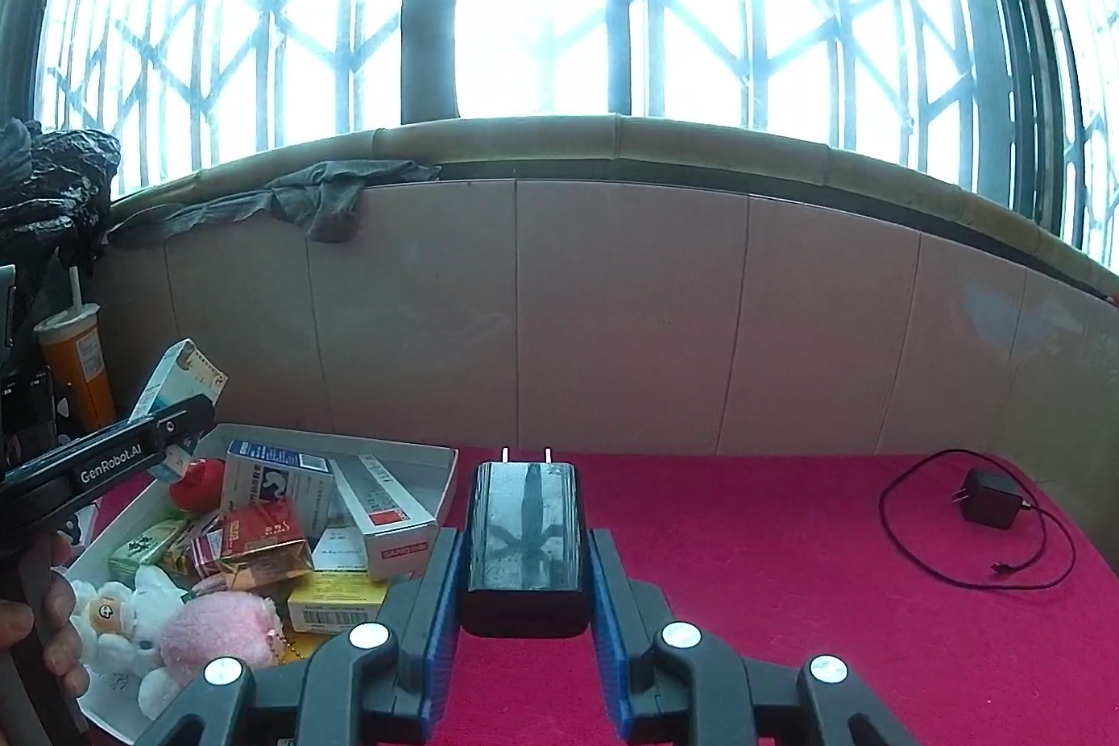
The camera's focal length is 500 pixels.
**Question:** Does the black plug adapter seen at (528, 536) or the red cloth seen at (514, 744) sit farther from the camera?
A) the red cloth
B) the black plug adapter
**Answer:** A) the red cloth

